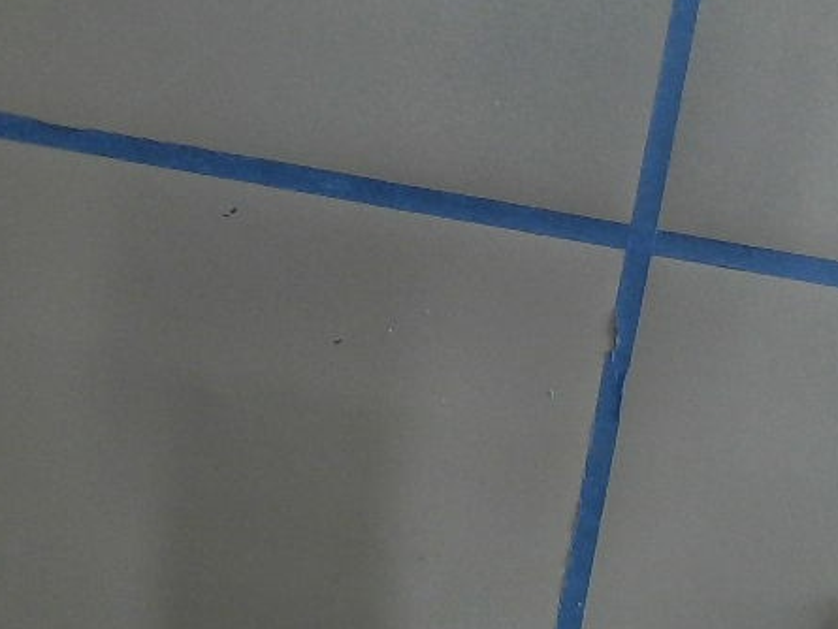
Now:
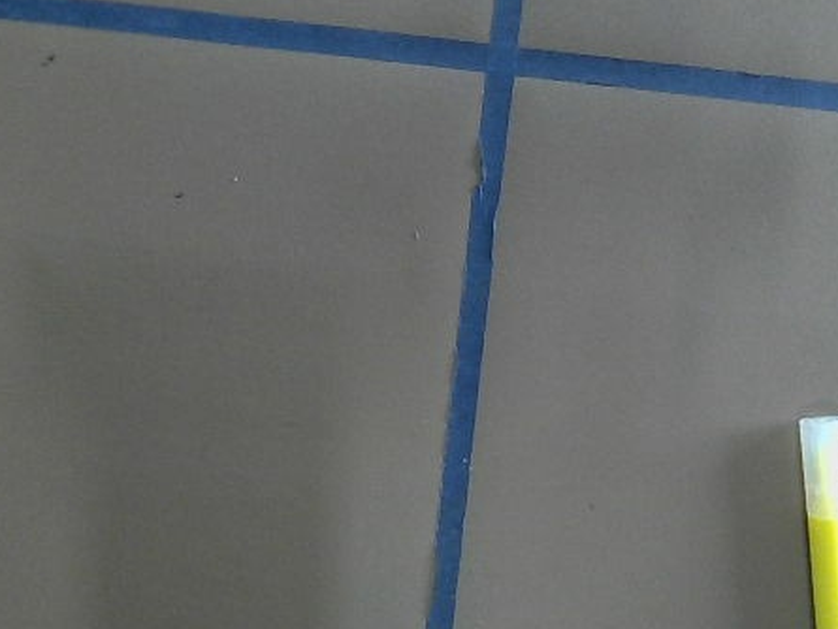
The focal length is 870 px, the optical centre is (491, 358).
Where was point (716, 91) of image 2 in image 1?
[836, 281]
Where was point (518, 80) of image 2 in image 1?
[655, 258]
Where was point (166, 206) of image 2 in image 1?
[325, 350]
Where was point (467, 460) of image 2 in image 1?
[582, 604]
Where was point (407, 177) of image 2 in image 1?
[546, 340]
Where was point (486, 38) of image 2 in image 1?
[629, 219]
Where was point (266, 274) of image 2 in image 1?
[410, 418]
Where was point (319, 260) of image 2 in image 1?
[459, 409]
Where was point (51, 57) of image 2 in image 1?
[234, 210]
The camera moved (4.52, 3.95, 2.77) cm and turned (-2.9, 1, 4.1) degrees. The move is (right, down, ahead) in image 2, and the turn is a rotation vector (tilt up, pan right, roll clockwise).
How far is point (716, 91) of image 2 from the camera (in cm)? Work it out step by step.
Same point in image 1: (836, 281)
Lens distortion: small
With the camera's turn undone = (836, 281) rotated by (2.9, -1, -4.1) degrees = (813, 213)
Parallax in y = 213 - 91 = 122 px
Pixels from centre = 213 - 358 = -145 px
Depth = (focal length × move down - pixels from centre × move ahead) / parallax = (870 × 3.95 - (-145) × 2.77) / 122 = (3436.5 - (-401.65)) / 122 = 3838.15 / 122 = 31.5 cm
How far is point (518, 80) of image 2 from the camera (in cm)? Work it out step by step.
Same point in image 1: (655, 258)
Lens distortion: small
With the camera's turn undone = (655, 258) rotated by (2.9, -1, -4.1) degrees = (631, 202)
Parallax in y = 202 - 80 = 122 px
Pixels from centre = 202 - 358 = -156 px
Depth = (focal length × move down - pixels from centre × move ahead) / parallax = (870 × 3.95 - (-156) × 2.77) / 122 = (3436.5 - (-432.12)) / 122 = 3868.62 / 122 = 31.7 cm
